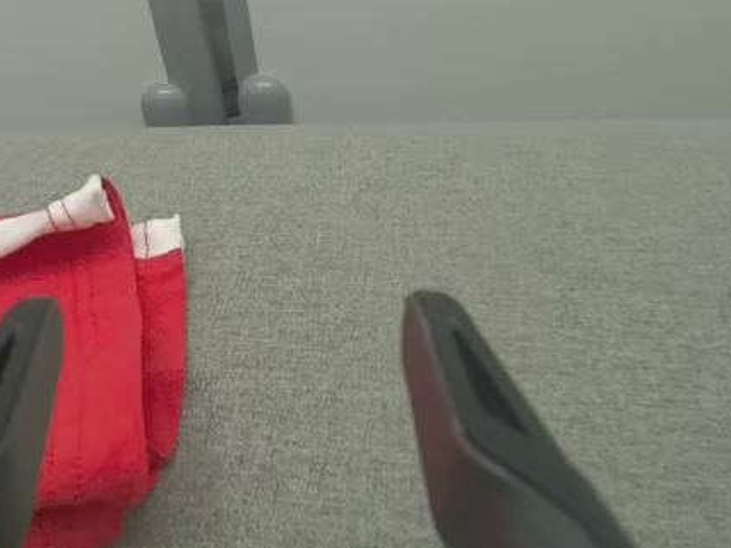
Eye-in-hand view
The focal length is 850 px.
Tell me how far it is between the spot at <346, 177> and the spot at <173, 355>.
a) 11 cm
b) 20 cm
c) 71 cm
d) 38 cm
a
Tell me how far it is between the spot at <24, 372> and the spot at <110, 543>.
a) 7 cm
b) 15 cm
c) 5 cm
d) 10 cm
d
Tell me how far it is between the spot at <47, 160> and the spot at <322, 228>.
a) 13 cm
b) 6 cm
a
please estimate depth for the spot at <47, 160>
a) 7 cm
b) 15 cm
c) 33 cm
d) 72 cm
c
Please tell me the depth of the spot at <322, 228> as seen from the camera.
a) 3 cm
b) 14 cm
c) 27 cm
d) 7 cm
c
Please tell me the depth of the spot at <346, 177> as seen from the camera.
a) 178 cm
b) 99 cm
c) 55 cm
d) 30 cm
d
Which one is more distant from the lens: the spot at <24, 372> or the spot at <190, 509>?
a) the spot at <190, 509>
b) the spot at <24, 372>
a
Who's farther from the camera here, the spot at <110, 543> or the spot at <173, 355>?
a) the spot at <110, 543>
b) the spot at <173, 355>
b
